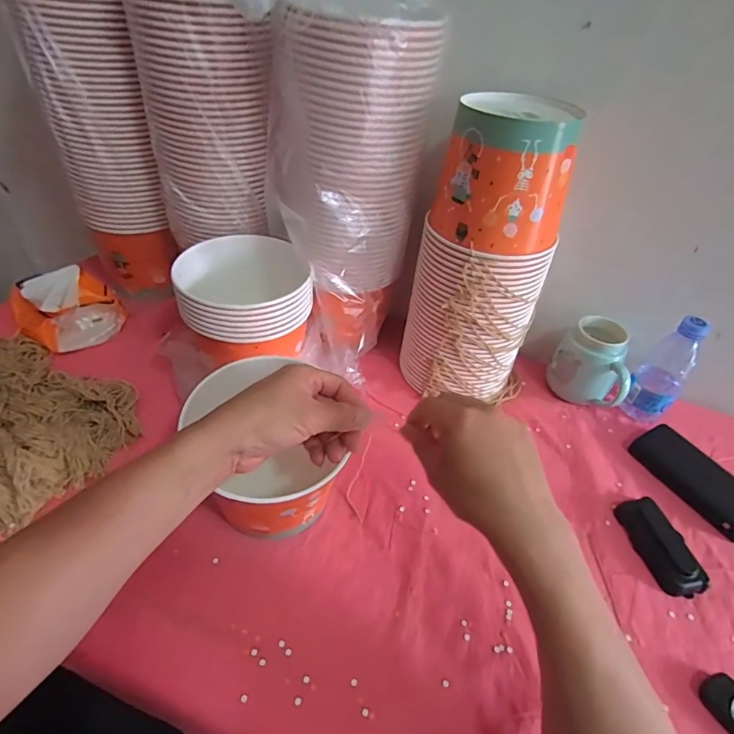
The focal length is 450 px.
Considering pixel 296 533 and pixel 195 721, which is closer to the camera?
pixel 195 721

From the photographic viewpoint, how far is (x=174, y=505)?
13.45 inches

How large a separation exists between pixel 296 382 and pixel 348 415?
2.17 inches

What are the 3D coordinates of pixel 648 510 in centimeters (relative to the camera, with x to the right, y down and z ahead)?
(33.3, 16.9, 53.6)

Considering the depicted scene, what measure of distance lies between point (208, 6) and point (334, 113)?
181 mm

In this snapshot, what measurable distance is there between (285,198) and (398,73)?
0.172 m

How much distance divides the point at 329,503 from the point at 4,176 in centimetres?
103.3

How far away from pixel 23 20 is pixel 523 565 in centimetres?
75.7

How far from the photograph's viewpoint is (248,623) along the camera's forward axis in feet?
1.419

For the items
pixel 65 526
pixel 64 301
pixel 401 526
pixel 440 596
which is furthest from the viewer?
pixel 64 301

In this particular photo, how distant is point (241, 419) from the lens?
346mm

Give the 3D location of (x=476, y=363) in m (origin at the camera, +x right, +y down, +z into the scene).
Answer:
(0.147, -0.004, 0.608)

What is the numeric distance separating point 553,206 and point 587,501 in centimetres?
35.0

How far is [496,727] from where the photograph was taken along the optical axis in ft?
1.266

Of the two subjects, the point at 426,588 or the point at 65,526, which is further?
the point at 426,588

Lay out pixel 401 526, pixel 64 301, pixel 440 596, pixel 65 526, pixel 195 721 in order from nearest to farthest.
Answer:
pixel 65 526 → pixel 195 721 → pixel 440 596 → pixel 401 526 → pixel 64 301

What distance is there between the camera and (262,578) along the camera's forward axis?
1.524ft

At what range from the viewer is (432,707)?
0.397 metres

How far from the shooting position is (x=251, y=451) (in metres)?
0.355

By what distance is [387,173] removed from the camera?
501 mm

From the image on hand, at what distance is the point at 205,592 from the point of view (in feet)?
1.472

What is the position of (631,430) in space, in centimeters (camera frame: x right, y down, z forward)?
(37.8, 9.1, 64.7)

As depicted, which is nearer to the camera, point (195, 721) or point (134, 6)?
point (195, 721)
